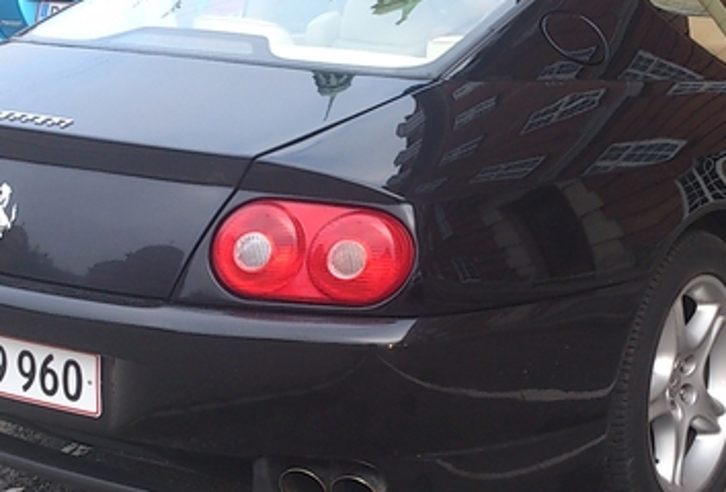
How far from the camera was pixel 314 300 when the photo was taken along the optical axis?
9.44 feet

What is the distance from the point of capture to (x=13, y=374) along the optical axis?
10.3 feet

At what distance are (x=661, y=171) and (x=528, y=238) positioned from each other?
50cm

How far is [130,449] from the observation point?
121 inches

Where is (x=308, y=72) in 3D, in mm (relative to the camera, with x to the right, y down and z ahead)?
(-121, -388, 3376)

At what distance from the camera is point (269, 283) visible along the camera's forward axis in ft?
9.48

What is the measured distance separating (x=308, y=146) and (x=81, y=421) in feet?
2.37

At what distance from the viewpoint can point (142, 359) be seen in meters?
2.93

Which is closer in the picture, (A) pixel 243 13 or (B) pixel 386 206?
(B) pixel 386 206

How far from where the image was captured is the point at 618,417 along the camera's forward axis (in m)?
3.25

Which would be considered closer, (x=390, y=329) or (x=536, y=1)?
(x=390, y=329)

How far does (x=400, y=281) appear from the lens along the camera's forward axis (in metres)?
2.85

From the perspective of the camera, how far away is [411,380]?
2.85m

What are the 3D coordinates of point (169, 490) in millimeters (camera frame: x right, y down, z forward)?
(-393, 498, 3081)

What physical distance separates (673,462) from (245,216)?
1.28m

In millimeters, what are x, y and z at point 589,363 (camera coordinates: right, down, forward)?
(475, 247, 3140)

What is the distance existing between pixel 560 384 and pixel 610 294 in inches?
8.9

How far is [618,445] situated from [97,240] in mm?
1199

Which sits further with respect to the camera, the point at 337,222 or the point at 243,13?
the point at 243,13

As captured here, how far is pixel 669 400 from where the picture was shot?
3.48m

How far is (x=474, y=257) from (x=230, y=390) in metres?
0.53
